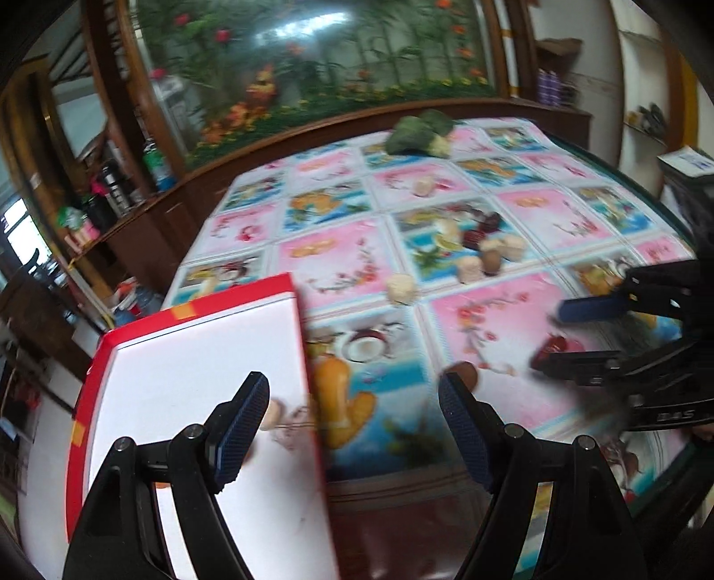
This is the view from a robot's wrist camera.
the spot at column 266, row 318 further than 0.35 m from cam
no
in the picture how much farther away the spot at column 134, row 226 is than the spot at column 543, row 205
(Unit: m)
about 0.803 m
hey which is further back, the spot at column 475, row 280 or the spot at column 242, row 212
the spot at column 242, row 212
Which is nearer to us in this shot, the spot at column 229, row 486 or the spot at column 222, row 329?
the spot at column 229, row 486
